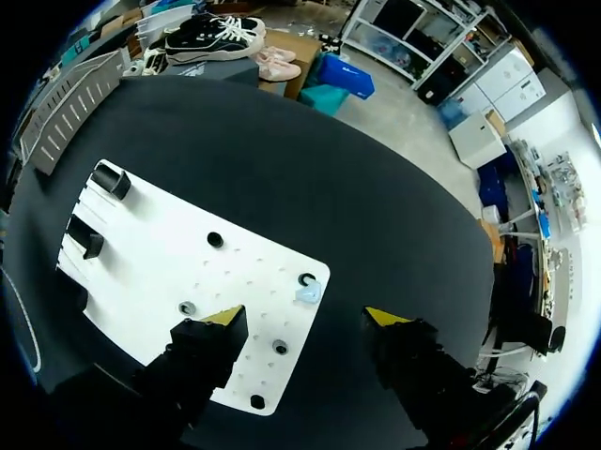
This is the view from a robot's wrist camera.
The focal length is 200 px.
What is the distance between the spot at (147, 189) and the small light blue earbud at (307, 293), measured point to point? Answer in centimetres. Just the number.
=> 17.2
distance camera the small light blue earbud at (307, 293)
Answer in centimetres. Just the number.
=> 12.8
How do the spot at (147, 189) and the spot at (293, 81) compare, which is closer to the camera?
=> spot at (147, 189)
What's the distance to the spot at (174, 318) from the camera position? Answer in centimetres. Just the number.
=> 12.6
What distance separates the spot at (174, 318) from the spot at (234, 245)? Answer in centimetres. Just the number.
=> 8.3
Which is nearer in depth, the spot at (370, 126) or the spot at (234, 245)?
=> spot at (234, 245)
